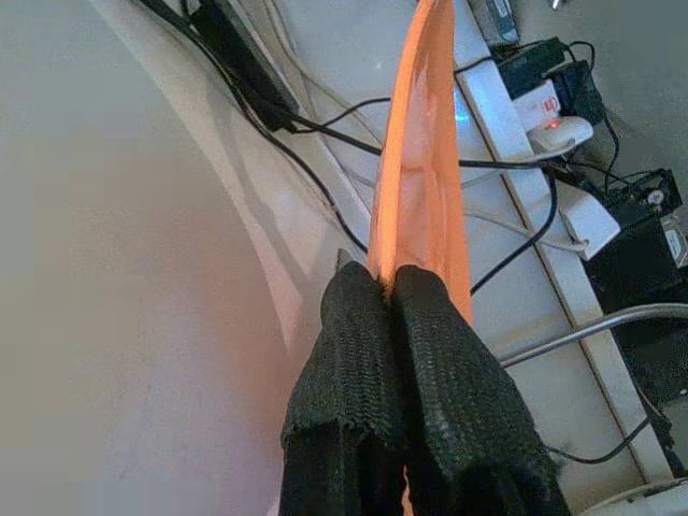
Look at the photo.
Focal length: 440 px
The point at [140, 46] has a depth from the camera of 0.29 m.
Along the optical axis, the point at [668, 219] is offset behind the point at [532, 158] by 0.17 m.
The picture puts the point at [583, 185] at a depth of 0.52 m.
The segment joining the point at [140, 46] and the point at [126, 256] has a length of 0.18 m.
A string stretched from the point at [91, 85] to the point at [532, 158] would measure 0.42 m.
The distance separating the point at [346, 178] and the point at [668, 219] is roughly 0.50 m.
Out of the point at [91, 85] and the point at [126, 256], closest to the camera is the point at [126, 256].
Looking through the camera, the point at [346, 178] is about 0.52 m away.
